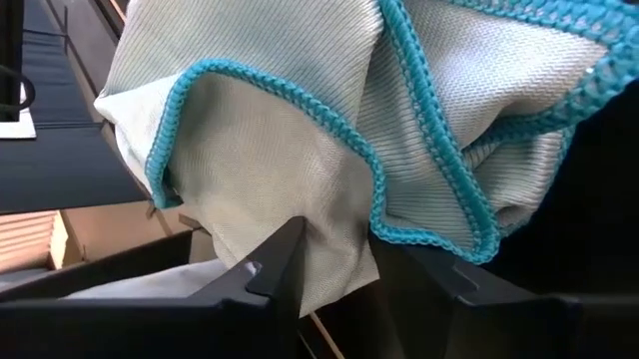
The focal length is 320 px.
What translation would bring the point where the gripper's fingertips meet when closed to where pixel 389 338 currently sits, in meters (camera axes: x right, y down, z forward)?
(0.015, 0.039, 0.007)

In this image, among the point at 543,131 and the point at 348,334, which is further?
the point at 348,334

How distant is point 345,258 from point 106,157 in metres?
2.64

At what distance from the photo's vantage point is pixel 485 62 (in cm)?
7.9

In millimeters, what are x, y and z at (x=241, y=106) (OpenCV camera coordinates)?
(-24, -22, 101)

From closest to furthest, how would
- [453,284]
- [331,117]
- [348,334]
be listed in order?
1. [453,284]
2. [331,117]
3. [348,334]

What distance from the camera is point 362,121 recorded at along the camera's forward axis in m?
0.09

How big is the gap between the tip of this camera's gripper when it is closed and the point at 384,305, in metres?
0.03

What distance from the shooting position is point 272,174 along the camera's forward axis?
4.10 inches

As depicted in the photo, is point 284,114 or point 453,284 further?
point 284,114

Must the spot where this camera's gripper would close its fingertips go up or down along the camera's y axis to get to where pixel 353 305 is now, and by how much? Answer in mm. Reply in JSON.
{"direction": "down", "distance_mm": 31}

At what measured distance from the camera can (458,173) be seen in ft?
0.26

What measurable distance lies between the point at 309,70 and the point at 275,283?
0.187 ft

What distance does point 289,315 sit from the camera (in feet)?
0.24

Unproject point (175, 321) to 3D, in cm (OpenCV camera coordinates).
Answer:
(-1.5, 1.5, 3.4)

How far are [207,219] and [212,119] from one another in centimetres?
3.9

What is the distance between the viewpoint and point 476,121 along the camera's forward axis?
0.08 meters

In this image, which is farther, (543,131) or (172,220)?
(172,220)

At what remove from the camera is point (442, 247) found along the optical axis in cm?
8.0

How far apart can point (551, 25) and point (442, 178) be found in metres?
0.04

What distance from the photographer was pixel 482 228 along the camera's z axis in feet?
0.27

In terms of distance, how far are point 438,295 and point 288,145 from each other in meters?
0.06

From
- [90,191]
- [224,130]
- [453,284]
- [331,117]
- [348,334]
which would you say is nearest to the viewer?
[453,284]

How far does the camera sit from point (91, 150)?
2.21 meters

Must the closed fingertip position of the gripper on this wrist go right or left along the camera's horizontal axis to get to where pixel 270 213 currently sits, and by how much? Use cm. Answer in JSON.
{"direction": "left", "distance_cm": 2.7}

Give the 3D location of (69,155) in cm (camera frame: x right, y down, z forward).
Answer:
(-158.1, -14.3, 205.6)
